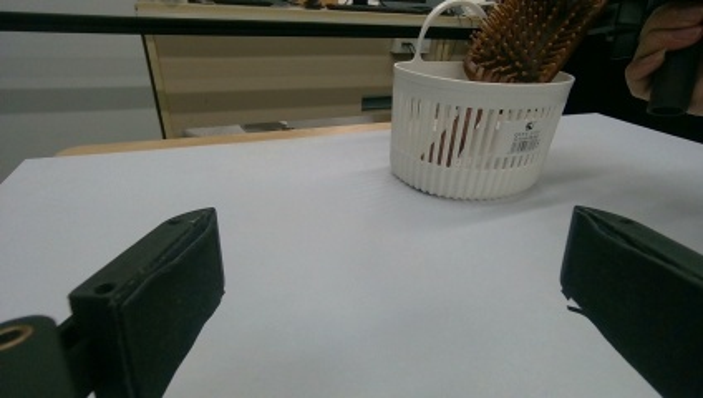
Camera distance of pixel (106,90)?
116.6 centimetres.

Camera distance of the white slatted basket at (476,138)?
28.3 centimetres.

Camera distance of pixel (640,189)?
35.5 centimetres.

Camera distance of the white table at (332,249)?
24.6 centimetres.

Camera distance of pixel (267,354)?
17.0 centimetres.

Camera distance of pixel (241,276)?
21.8 centimetres.

